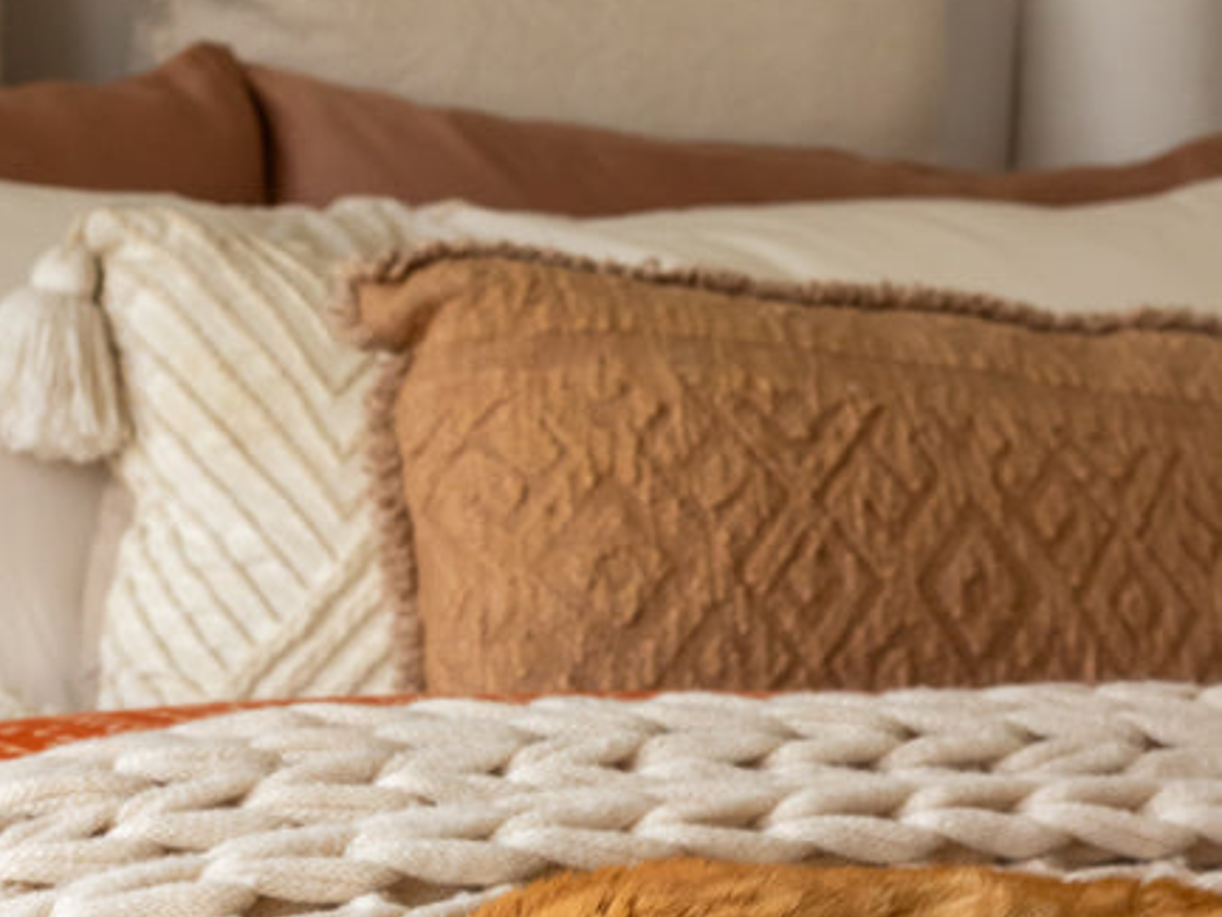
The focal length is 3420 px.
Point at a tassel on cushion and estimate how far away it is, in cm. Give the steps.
Pixel: (46, 368)
Opposite edges: (26, 452), (74, 232)
Apparent size = √((74 - 26)² + (452 - 232)²) = 225 px
True size ≈ 10.9 cm
Distance = focal length · true size / apparent size = 3420 · 10.9 / 225 = 165.7 cm
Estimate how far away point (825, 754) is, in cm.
122.0
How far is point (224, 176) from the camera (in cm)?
199.0
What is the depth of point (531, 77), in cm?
221.4
